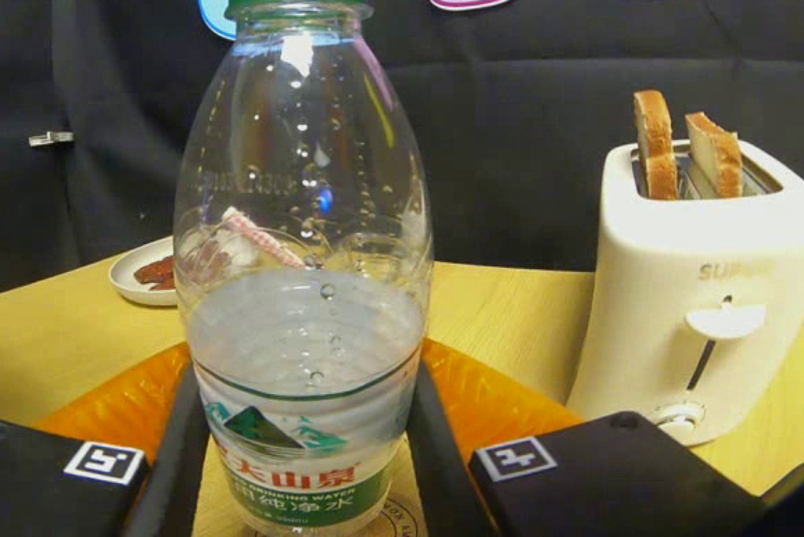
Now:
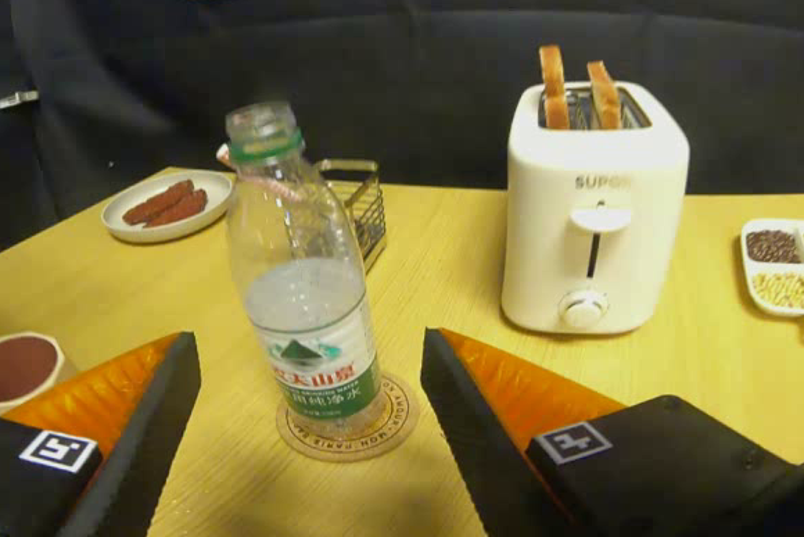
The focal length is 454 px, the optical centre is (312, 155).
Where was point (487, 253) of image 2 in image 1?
[551, 349]
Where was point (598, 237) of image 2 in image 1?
[714, 343]
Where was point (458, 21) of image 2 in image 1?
[525, 70]
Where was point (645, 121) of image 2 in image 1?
[770, 184]
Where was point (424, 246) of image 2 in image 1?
[472, 341]
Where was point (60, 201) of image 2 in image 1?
[85, 247]
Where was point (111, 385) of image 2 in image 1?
on the gripper
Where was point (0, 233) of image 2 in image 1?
[18, 273]
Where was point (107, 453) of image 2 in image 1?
on the gripper
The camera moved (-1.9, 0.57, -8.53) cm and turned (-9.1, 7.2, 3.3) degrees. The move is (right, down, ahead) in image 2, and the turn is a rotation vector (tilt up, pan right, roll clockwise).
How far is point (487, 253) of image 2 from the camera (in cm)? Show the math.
Same point in image 1: (551, 349)
Lens distortion: too large to triangulate
Depth: about 40.7 cm
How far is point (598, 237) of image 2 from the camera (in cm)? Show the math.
Same point in image 1: (714, 343)
Lens distortion: too large to triangulate
Depth: about 23.0 cm
